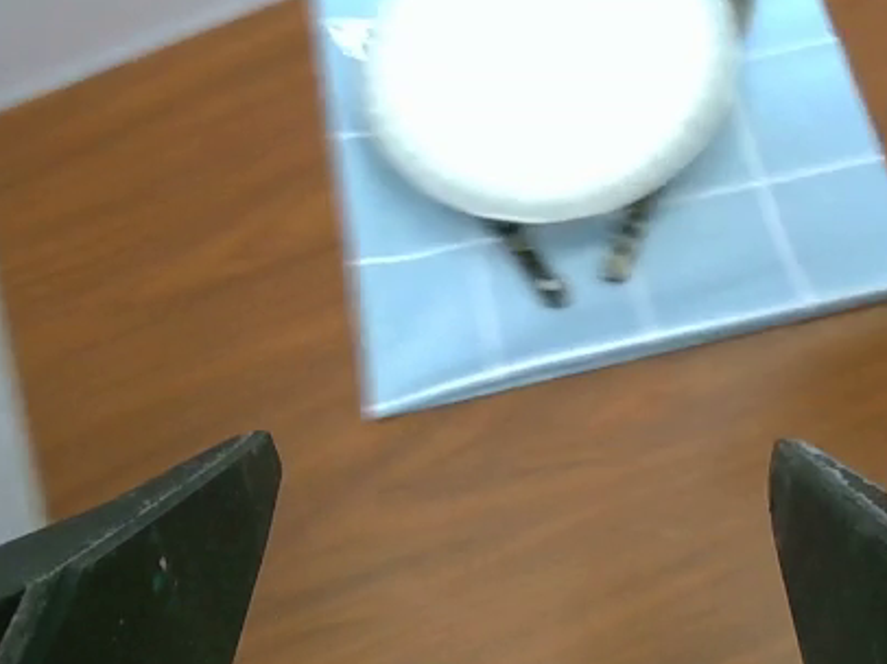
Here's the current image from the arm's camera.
(1) Swinging the camera left or right: which one points it more away from the blue checked cloth located at x=787, y=226?
Solution: left
(2) A person stands in front of the camera, facing it. Which of their hands, right or left, is nearer to the blue checked cloth located at x=787, y=226?
Solution: left
